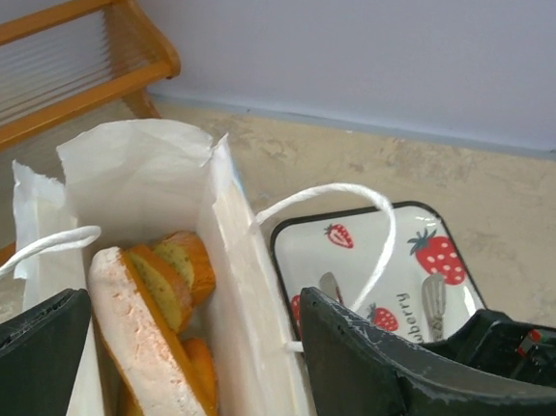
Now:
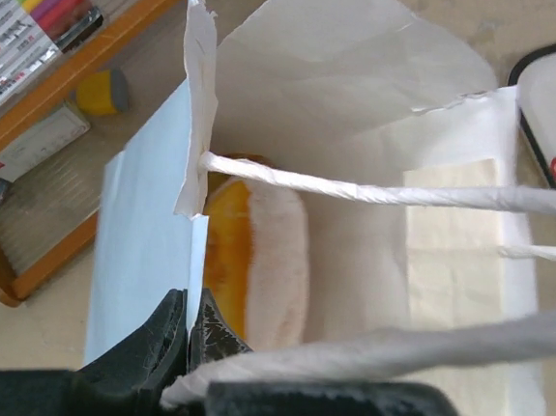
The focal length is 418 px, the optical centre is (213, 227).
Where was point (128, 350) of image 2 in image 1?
on the gripper
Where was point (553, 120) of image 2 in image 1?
[297, 268]
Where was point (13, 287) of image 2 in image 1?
out of view
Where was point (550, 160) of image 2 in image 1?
[293, 297]
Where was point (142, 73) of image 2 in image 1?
out of view
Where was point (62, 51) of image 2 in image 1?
out of view
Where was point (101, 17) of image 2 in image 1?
out of view
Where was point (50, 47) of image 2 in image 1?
out of view
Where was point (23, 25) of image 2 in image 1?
out of view
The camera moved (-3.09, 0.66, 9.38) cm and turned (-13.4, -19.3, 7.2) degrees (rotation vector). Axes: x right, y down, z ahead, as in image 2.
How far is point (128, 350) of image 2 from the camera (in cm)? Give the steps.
Same point in image 1: it moves with the camera, so can't triangulate
Depth by eye ~ 8.7 cm
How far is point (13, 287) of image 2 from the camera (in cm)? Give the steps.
Same point in image 1: out of view, so can't triangulate
Depth by eye ~ 43.2 cm
